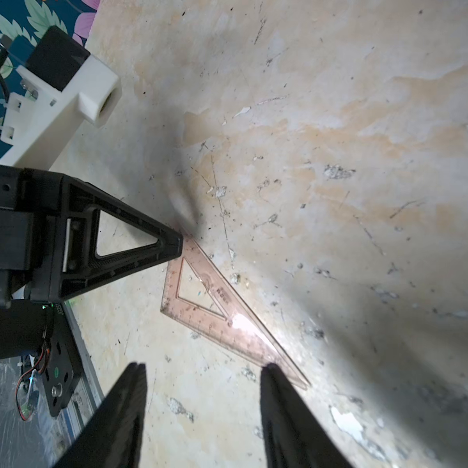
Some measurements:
Q1. State the distance between the gripper fingertips and the ruler. In centimetres, please. Just the number.
A1. 7.4

